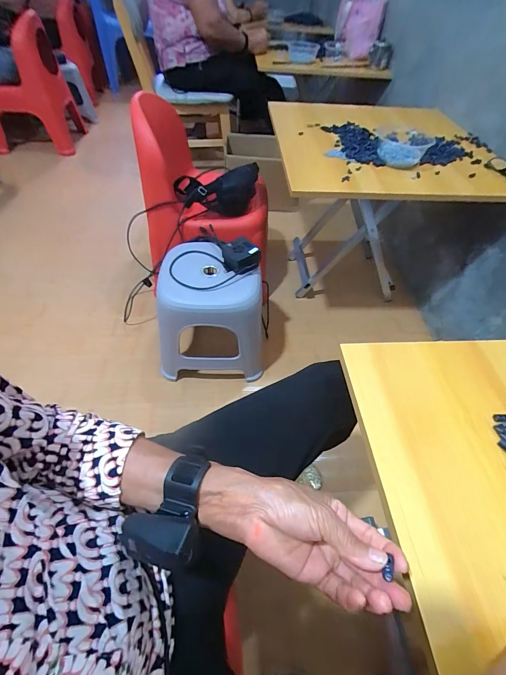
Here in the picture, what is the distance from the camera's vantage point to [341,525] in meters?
0.255

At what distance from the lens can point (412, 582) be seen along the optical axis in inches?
10.52

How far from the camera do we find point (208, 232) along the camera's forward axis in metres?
0.914

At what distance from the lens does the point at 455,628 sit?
247 mm

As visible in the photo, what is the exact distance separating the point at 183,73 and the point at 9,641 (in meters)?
2.021

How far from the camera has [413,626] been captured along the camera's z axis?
1.865 ft

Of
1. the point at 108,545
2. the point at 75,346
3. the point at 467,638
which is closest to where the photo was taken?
the point at 467,638

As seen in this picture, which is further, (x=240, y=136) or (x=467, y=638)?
(x=240, y=136)

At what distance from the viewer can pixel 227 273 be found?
79.3 centimetres

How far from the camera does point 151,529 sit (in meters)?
0.259

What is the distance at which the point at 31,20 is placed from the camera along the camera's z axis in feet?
5.035

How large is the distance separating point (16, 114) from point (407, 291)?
2285mm

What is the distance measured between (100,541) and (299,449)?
0.243 m

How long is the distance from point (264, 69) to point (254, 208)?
3.665 ft

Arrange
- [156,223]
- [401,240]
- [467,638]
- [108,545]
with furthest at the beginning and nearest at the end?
[401,240], [156,223], [108,545], [467,638]

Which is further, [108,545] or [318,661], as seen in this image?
[318,661]

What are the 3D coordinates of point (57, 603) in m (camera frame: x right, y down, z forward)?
(-0.152, 0.207, 0.242)

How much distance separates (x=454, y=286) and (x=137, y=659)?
1.164 metres

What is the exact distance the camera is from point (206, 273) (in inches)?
32.31

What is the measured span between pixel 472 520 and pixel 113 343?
1000 millimetres

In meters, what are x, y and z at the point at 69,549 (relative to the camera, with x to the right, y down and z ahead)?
(-0.159, 0.183, 0.270)

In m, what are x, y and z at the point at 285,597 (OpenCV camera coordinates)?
(0.066, 0.527, 0.631)

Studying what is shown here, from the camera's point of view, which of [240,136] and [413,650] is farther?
[240,136]
